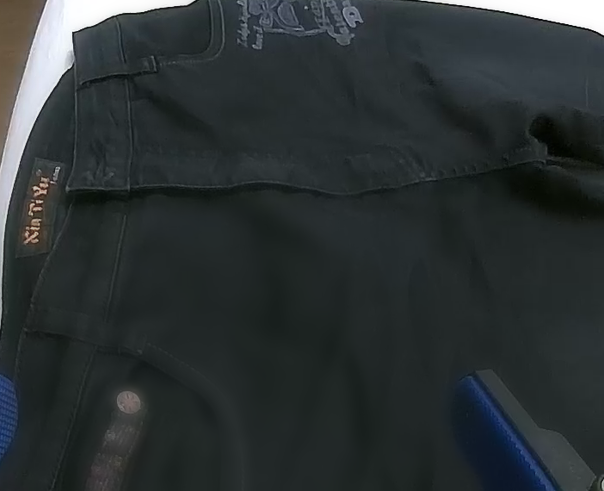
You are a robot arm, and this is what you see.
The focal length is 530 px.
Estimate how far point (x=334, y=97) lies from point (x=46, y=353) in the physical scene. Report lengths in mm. Approx. 254 millimetres.
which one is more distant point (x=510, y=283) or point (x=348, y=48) Point (x=348, y=48).
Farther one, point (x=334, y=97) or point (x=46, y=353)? Point (x=334, y=97).
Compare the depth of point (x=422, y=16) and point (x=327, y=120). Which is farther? Point (x=422, y=16).
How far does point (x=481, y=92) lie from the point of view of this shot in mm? Approx. 390 millimetres.
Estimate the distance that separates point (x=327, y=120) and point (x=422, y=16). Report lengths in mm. Approx. 167 millimetres.
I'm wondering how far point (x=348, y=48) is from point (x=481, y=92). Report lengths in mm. Approx. 111 millimetres.
